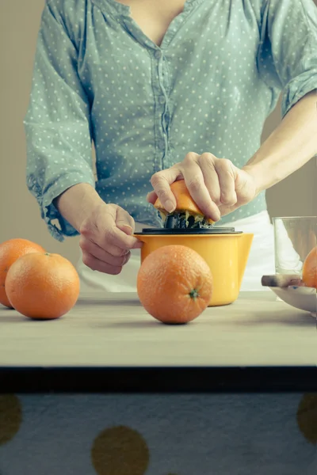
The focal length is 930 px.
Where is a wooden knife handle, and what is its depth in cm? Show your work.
Pixel: (281, 280)
Opposite edges: (261, 281), (300, 279)
Apparent span = √((300 - 261)² + (281 - 279)²) = 39 px
Real span ≈ 4.4 cm
Depth = focal length · real span / apparent span = 930 · 4.4 / 39 = 104.9 cm
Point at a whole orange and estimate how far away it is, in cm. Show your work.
Pixel: (174, 284)
Opposite edges: (169, 245), (181, 323)
Apparent span = √((181 - 169)² + (323 - 245)²) = 79 px
Real span ≈ 8.4 cm
Depth = focal length · real span / apparent span = 930 · 8.4 / 79 = 98.9 cm
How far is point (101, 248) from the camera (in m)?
1.251
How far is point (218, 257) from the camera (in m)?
1.116
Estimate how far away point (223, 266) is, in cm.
112.2
